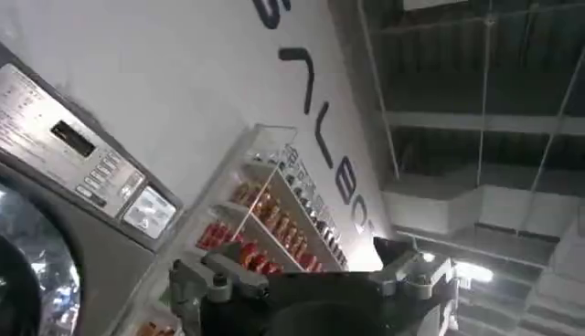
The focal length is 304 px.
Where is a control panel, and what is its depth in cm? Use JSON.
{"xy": [83, 155], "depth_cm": 55.0}
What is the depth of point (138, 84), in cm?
144.6
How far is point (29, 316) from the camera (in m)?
0.53
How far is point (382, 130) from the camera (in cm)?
445.1
